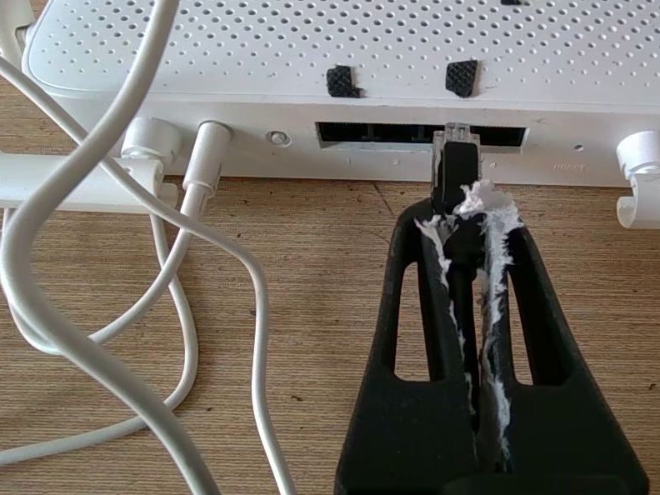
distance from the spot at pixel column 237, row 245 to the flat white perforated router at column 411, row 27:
7.1 cm
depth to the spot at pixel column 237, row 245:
13.6 cm
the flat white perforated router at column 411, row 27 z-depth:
14.0 cm
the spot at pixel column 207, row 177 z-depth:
13.7 cm
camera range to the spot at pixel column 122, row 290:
15.7 cm
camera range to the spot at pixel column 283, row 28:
14.4 cm
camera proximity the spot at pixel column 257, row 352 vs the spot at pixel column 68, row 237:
the spot at pixel column 257, row 352
